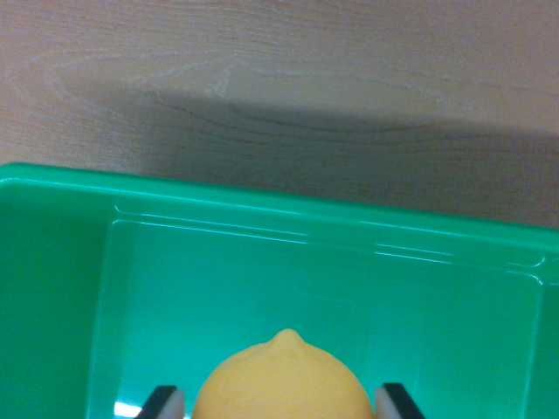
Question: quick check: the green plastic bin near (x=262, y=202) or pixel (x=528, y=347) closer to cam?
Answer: The green plastic bin near (x=262, y=202)

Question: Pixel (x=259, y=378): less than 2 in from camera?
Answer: No

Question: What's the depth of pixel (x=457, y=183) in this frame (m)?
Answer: 0.418 m

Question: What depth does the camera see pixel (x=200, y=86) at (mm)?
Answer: 431 mm

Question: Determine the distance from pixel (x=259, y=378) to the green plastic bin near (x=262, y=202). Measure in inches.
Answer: 6.7 in

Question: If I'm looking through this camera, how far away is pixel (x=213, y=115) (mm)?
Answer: 430 mm

